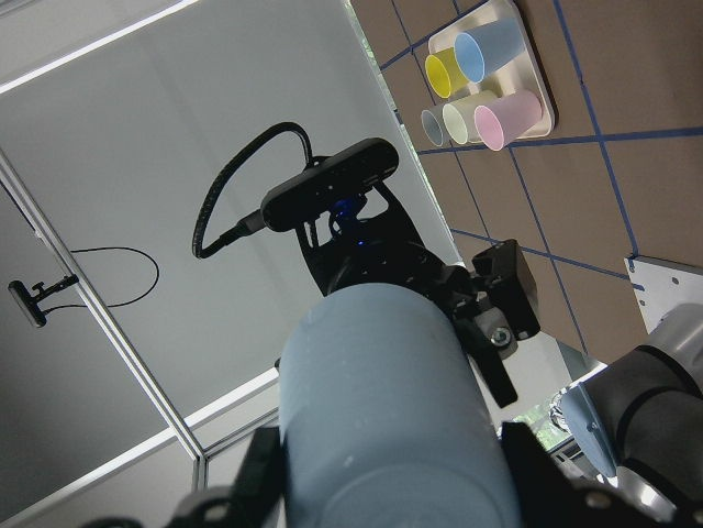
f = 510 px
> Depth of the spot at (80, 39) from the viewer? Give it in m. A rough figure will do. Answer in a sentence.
The spot at (80, 39) appears at a camera distance of 2.0 m.
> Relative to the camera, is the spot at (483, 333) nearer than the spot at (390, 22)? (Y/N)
Y
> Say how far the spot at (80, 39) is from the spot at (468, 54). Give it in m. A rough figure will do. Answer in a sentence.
The estimated distance from the spot at (468, 54) to the spot at (80, 39) is 1.8 m.
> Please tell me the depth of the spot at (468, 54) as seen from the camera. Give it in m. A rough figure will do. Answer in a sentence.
Relative to the camera, the spot at (468, 54) sits at a depth of 0.8 m.
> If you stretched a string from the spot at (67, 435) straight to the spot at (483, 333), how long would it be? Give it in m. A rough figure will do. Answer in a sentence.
distance from the spot at (67, 435) to the spot at (483, 333) is roughly 2.6 m
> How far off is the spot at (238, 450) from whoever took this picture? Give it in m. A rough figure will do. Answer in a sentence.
The camera is separated from the spot at (238, 450) by 1.5 m.
